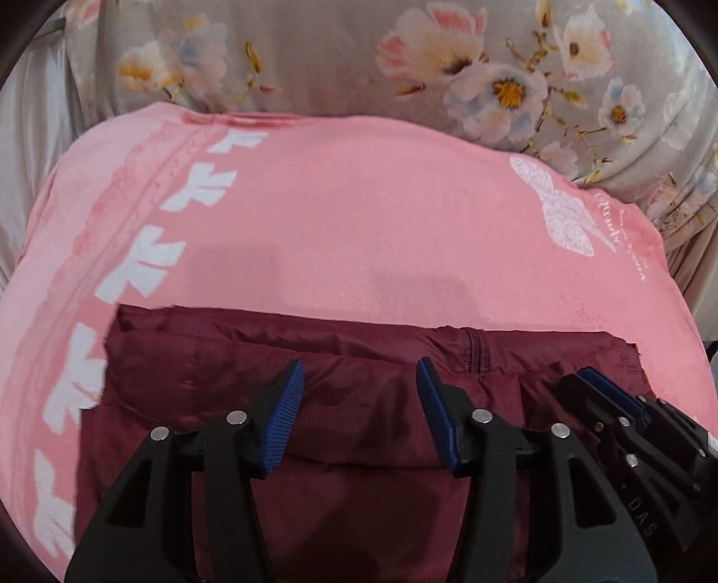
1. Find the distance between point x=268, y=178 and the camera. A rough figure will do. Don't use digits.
Thirty-four centimetres
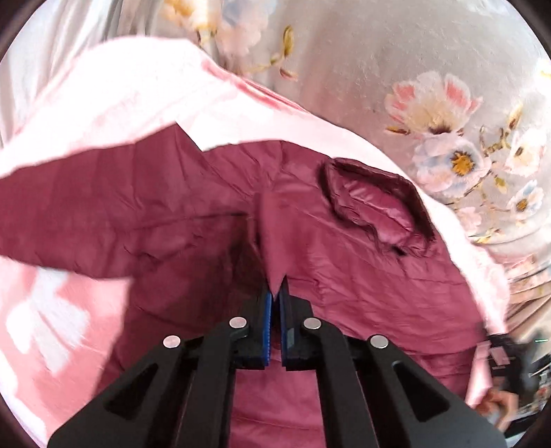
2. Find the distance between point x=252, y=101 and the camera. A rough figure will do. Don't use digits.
Thirty-nine centimetres
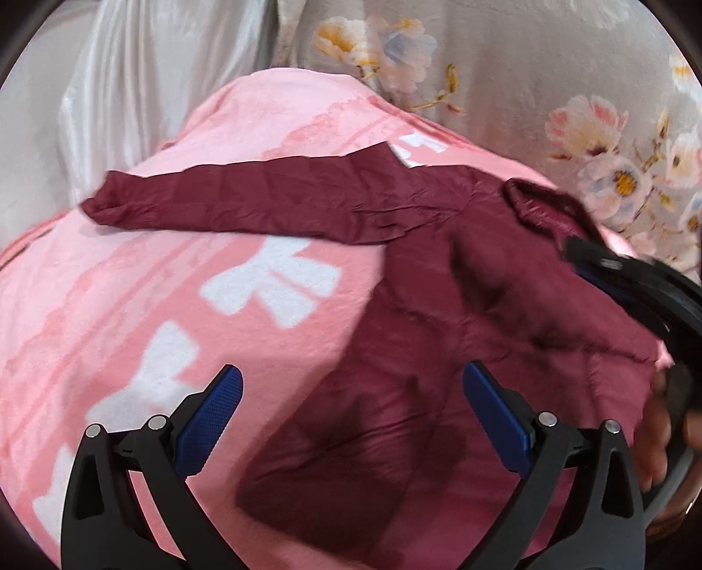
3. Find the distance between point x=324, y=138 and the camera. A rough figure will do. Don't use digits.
Thirty-nine centimetres
